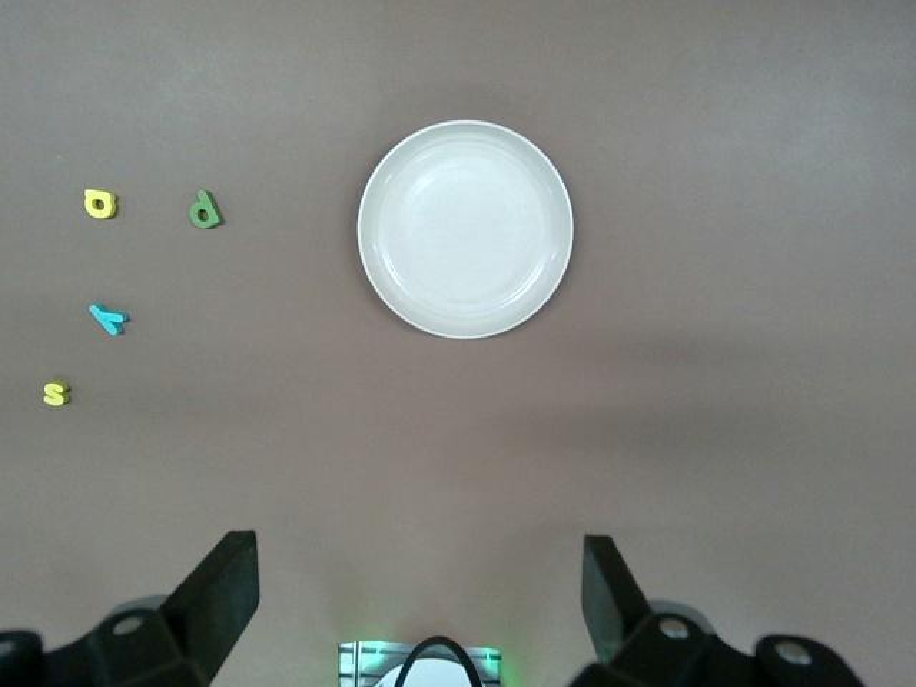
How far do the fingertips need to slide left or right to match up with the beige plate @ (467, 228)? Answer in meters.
right 0.020m
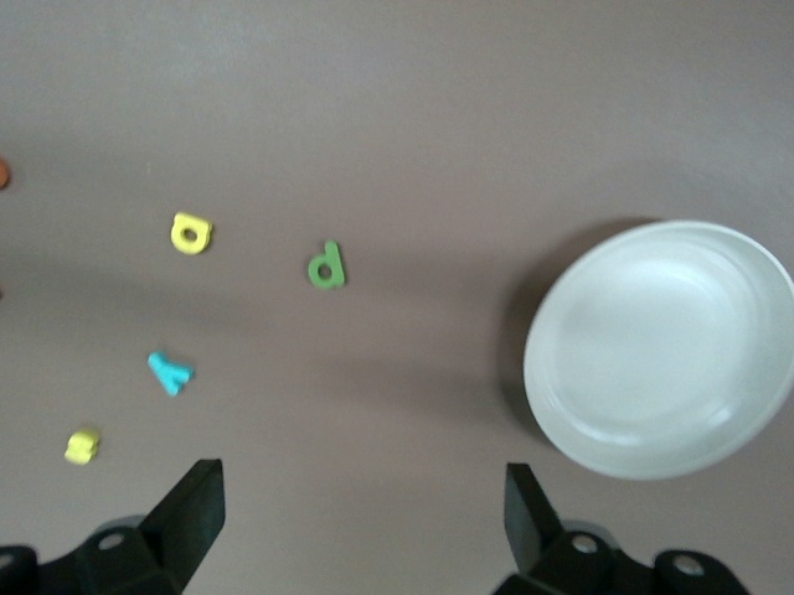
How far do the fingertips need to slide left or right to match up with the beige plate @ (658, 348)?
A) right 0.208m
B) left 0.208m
A) right 0.208m
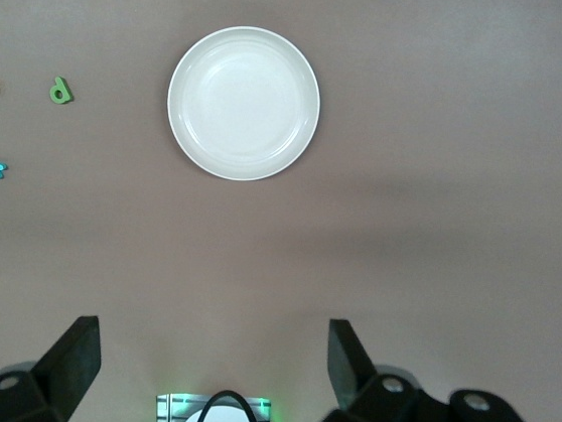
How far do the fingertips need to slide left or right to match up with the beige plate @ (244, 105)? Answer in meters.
right 0.016m
